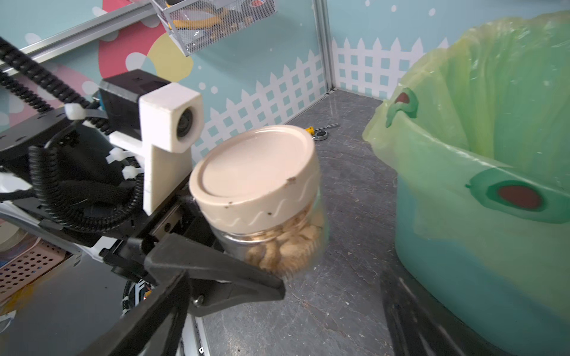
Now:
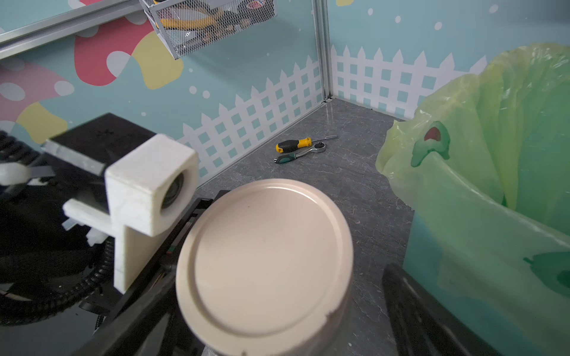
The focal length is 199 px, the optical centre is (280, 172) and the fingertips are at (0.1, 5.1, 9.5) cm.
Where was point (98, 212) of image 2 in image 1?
[133, 139]
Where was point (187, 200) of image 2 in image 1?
[195, 138]
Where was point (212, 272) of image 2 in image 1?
[215, 178]
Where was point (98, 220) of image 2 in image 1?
[132, 145]
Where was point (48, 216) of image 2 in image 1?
[94, 161]
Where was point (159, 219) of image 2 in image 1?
[176, 141]
